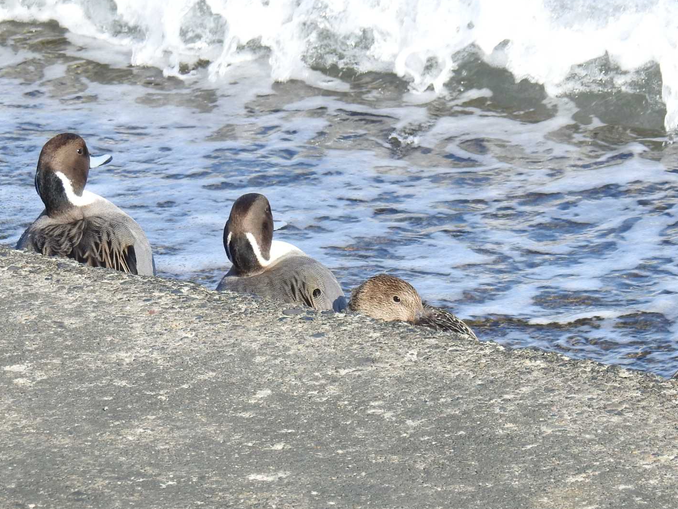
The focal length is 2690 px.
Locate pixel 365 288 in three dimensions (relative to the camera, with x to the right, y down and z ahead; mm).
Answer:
(106, 134, 10702)

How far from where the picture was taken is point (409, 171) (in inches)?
610

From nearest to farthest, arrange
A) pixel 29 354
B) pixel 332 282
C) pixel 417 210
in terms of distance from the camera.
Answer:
pixel 29 354 < pixel 332 282 < pixel 417 210

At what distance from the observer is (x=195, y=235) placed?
13838 mm

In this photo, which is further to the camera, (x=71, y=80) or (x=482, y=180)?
(x=71, y=80)

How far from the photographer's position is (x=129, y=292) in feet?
24.9

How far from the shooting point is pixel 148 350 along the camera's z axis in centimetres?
687

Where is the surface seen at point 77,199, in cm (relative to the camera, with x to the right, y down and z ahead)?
(-123, -26, 1270)

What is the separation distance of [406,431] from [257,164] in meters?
9.90

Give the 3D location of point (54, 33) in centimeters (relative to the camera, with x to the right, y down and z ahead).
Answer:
(-234, -181, 2222)

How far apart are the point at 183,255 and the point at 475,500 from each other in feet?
25.8

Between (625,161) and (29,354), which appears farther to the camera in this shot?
(625,161)

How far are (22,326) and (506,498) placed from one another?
6.42 ft

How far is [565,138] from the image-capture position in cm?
1675

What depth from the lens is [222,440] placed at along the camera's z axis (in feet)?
19.8

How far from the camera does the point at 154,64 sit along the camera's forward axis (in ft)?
67.6

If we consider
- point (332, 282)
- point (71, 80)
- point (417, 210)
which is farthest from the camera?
point (71, 80)

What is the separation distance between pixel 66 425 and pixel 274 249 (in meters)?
5.73

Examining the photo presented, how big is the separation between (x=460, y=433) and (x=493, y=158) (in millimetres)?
9919

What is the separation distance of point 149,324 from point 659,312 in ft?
15.8

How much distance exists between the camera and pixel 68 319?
23.6 feet

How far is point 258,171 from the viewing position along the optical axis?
15.7 metres

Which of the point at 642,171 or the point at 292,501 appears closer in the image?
the point at 292,501
